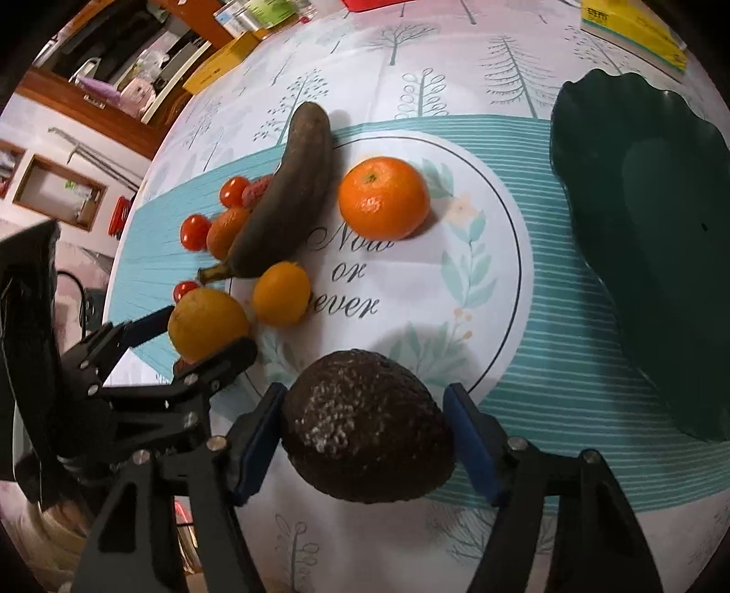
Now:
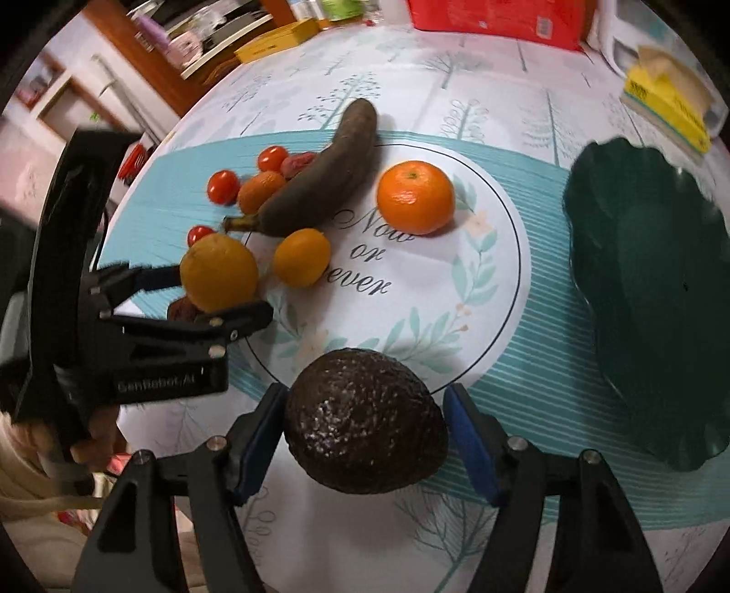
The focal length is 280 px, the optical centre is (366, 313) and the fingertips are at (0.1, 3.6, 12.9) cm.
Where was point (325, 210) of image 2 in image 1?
[296, 234]
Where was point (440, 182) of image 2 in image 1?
[403, 176]
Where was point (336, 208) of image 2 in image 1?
[307, 229]
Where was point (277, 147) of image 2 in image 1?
[236, 178]
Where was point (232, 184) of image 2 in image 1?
[203, 227]
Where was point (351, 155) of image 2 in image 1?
[305, 169]
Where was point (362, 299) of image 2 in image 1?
[353, 324]
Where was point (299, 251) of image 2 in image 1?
[275, 290]
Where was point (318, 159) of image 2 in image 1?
[272, 184]
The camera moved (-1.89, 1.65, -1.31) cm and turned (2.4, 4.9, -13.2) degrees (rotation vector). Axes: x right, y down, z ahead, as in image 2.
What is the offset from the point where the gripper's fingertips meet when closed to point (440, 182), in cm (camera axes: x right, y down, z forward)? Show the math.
In image 1: (403, 176)
Lens distortion: too large to triangulate
Depth ≈ 13.2 cm
Right of the camera ≈ 3.9 cm
Down from the camera ≈ -6.9 cm
From the fingertips = (right, down, depth) - fingertips = (3.9, -6.9, 13.2) - (0.1, 3.6, 12.9) = (3.8, -10.5, 0.3) cm
Between the fingers? no
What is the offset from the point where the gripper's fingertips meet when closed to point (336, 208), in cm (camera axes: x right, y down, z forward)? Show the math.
In image 1: (307, 229)
Lens distortion: small
Without the rotation = (307, 229) rotated by (-2.4, -4.9, 13.2) degrees = (302, 226)
Parallax in x = 302 - 336 = -34 px
Pixels from centre = 302 - 366 = -64 px
Depth = (focal length * move right - pixels from centre * move ahead) / parallax = (280 * (-1.89) - (-64) * (-1.31)) / (-34) = (-529.2 - 83.84) / (-34) = -613.04 / (-34) = 18.0 cm
Right of the camera ≈ -2.0 cm
Down from the camera ≈ -7.2 cm
From the fingertips = (right, down, depth) - fingertips = (-2.0, -7.2, 18.0) - (0.1, 3.6, 12.9) = (-2.1, -10.8, 5.1) cm
Between the fingers? no
